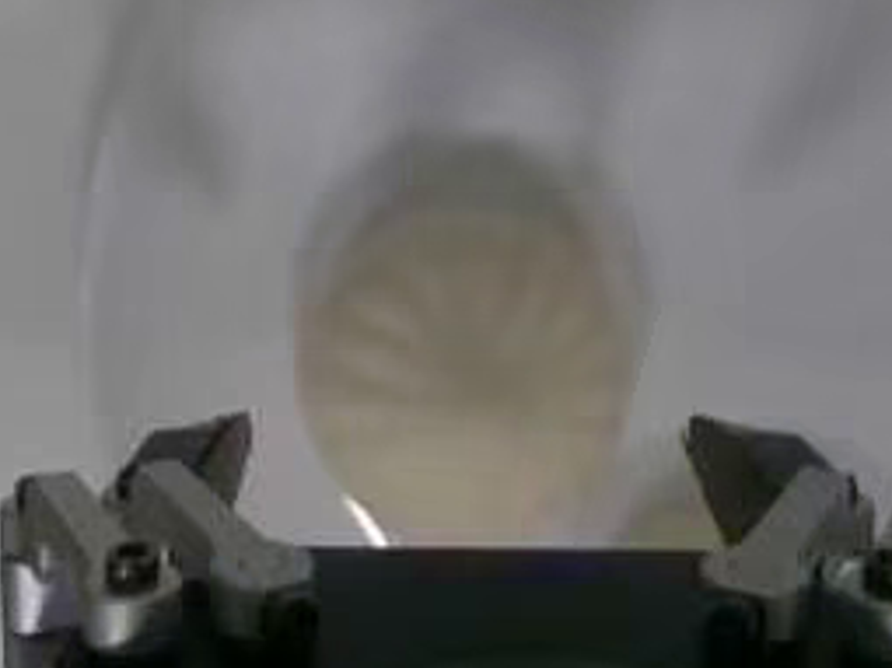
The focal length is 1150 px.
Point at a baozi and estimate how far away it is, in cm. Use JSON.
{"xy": [466, 334], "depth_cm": 29.3}
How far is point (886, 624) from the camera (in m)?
0.145
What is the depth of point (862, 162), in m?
0.293
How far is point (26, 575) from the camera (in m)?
0.164
